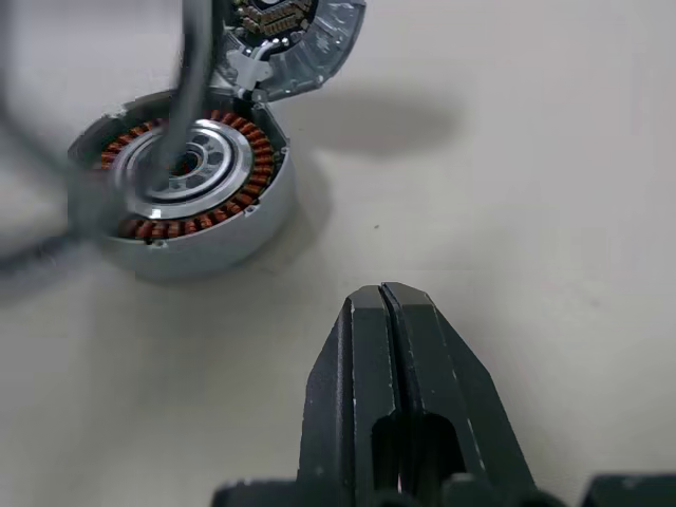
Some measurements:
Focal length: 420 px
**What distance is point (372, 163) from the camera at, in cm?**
17.2 cm.

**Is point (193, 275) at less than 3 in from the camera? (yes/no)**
No.

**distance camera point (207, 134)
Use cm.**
14.7 cm.

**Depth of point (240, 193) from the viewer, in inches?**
5.6 in.

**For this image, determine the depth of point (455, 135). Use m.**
0.178 m.

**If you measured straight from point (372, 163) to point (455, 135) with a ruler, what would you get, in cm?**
3.9 cm.

